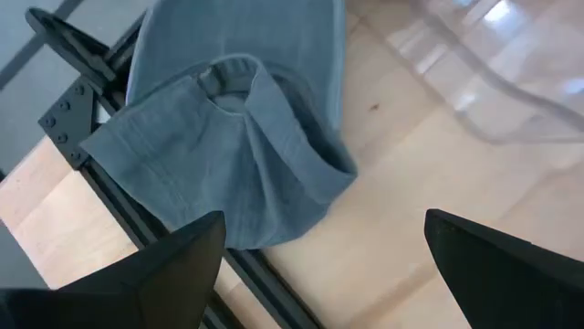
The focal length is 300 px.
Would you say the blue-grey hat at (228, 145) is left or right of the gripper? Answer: Left.
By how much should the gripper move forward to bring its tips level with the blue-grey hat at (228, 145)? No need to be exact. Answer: 12 cm.
